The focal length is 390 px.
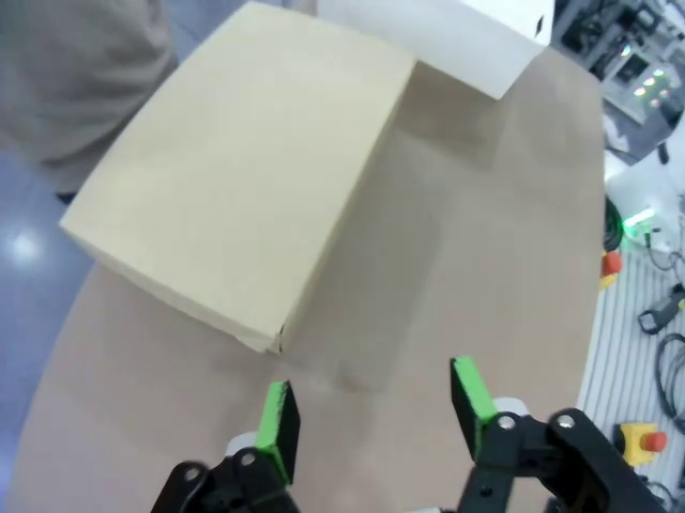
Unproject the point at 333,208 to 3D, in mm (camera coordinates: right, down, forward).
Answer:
(-13, -55, 304)

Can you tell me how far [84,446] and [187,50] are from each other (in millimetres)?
1862

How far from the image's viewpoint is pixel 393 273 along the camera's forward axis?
1.396 ft

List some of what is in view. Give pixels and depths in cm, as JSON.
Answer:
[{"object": "box", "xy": [247, 160], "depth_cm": 30.4}]

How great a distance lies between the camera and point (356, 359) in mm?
391

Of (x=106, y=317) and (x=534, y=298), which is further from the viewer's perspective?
(x=534, y=298)

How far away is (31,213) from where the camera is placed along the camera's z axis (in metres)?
1.182

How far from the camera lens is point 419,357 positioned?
0.403m

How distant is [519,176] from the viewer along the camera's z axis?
19.75 inches

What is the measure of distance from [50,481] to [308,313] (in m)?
0.360

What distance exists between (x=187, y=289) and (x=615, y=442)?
2.328 ft

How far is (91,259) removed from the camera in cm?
119.3

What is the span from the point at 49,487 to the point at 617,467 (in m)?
0.492

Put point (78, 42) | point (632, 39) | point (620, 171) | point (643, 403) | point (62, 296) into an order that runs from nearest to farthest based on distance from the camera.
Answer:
point (78, 42) → point (643, 403) → point (620, 171) → point (62, 296) → point (632, 39)

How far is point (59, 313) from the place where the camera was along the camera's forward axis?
1112 millimetres

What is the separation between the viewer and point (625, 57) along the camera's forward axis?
5.515 feet

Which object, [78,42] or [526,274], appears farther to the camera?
[526,274]

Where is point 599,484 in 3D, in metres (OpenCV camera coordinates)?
(0.058, 0.048, 0.067)
